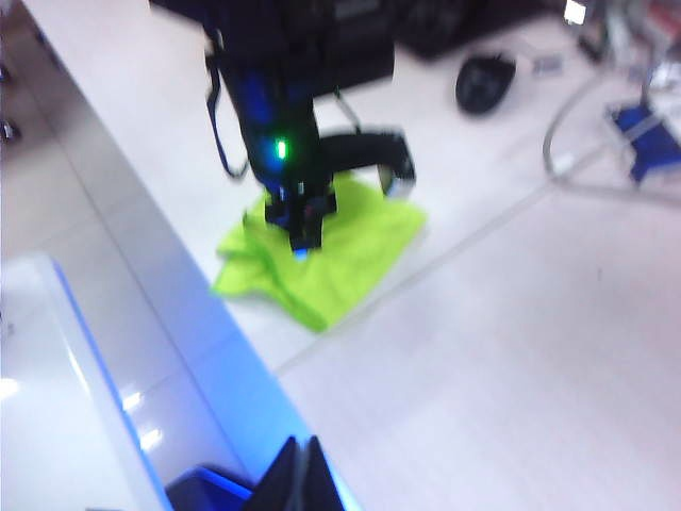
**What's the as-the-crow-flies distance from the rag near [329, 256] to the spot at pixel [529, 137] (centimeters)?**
27.0

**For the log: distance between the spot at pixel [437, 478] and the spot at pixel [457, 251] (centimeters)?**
20.4

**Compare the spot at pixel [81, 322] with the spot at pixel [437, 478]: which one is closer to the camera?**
spot at pixel [437, 478]

